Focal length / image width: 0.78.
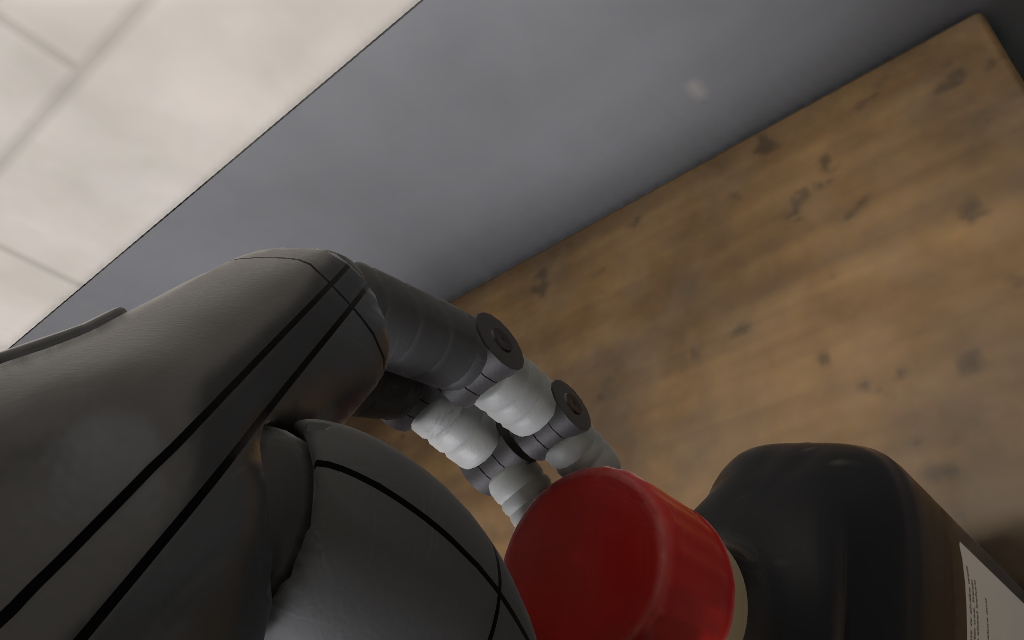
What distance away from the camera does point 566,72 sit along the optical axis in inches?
18.61

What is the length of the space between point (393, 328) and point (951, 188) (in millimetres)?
369

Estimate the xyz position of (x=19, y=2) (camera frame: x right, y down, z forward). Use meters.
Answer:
(-0.270, -0.174, 0.439)

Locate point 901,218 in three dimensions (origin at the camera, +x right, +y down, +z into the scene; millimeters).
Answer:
(200, -52, 410)

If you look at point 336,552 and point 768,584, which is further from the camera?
point 768,584

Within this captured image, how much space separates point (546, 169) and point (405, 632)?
0.478 metres

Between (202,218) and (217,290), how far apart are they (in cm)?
52.0

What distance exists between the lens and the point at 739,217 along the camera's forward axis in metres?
0.483

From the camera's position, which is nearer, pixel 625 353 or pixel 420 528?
pixel 420 528

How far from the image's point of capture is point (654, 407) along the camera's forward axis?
0.460m

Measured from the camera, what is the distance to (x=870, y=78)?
46.5cm

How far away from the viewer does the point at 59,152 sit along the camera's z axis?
52.6 cm

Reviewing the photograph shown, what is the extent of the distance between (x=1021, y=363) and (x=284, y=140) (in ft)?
1.393

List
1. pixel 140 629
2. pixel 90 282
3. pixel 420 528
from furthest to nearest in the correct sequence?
1. pixel 90 282
2. pixel 420 528
3. pixel 140 629

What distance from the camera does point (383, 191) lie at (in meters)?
0.551

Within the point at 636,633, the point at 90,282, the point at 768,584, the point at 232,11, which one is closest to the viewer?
the point at 636,633

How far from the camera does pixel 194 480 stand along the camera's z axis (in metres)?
0.064

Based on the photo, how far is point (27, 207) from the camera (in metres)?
0.568

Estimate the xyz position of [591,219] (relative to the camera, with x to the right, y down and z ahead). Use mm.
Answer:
(57, -72, 574)

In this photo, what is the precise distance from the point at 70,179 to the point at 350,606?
566mm

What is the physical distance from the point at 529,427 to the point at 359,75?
14.70 inches

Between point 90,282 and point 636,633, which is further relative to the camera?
point 90,282

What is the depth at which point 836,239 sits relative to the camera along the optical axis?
0.430 m
